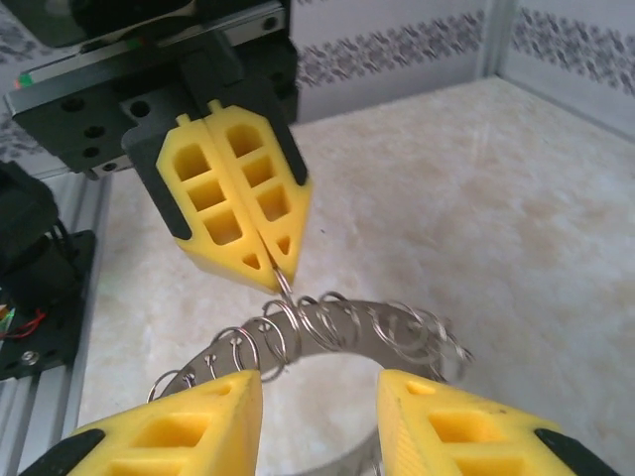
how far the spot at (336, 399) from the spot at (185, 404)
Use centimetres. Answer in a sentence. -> In the real scene, the spot at (336, 399) and the spot at (185, 404) are separated by 25.9 cm, point to point.
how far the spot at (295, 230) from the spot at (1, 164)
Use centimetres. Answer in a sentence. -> In the real scene, the spot at (295, 230) and the spot at (1, 164) are separated by 34.4 cm, point to point.
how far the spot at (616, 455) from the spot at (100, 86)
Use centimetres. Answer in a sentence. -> In the real scene, the spot at (616, 455) and the spot at (100, 86) are separated by 35.8 cm, point to point.
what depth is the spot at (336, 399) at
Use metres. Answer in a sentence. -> From the viewpoint of this photo, the spot at (336, 399) is 0.310 m away.
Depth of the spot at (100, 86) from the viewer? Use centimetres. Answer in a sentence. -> From where the picture was taken, the spot at (100, 86) is about 12.0 cm away.
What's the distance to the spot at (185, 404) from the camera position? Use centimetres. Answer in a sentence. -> The camera sees the spot at (185, 404) at a depth of 7.3 cm.
